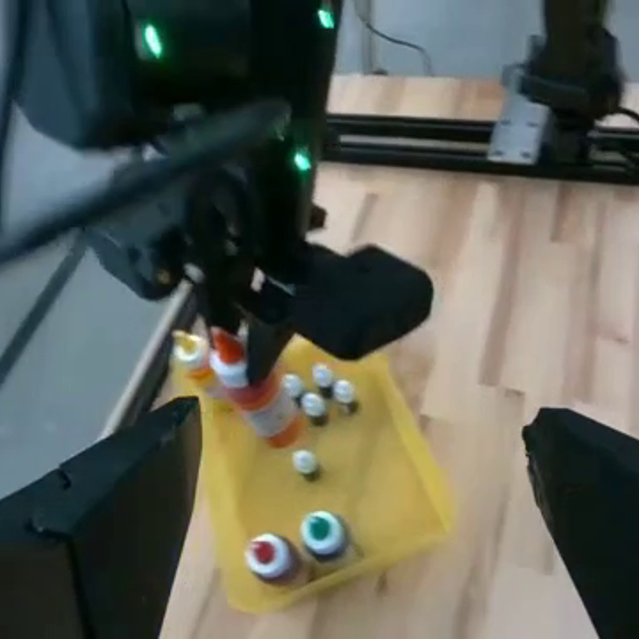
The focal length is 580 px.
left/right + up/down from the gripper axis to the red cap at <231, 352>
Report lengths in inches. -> The alignment correction needed for the red cap at <231, 352> in the end effector's frame is 2.3 in to the left and 2.8 in down.
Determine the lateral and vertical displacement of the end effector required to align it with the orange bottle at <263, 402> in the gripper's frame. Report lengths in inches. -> Aligning the claw with the orange bottle at <263, 402> in the gripper's own frame takes 1.7 in to the left and 4.3 in down.
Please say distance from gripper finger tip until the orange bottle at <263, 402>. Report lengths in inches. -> The gap between the jaw tips and the orange bottle at <263, 402> is about 9.9 in.
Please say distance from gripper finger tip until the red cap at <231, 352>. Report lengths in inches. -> The gap between the jaw tips and the red cap at <231, 352> is about 8.9 in.
